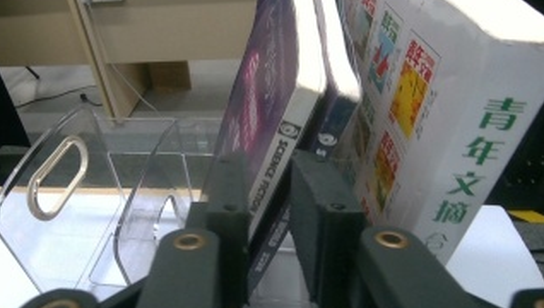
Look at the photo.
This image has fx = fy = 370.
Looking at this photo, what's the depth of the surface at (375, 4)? 155 mm.
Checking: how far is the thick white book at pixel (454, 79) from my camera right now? 102 mm.
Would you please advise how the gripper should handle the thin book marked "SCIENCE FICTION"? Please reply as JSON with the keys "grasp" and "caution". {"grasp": "Close the fingers on the front and back covers near the spine, matching the book's tilt, then lift it slowly.", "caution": "Avoid catching the neighbouring books, and use a gentle but firm grip so the covers do not bend or slip."}
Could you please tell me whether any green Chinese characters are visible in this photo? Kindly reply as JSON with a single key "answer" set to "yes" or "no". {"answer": "yes"}
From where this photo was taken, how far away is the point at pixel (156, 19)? 1417 mm.
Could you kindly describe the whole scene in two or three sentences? Dark gripper fingers reach in from the bottom of the view towards some books standing at a tilt, with a thick, pale volume on the right. To the left is a clear plastic holder with an oval handle opening, resting on a pale surface. Behind it are tan furniture panels, a light floor and some cables.
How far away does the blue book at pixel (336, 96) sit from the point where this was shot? 97 mm.
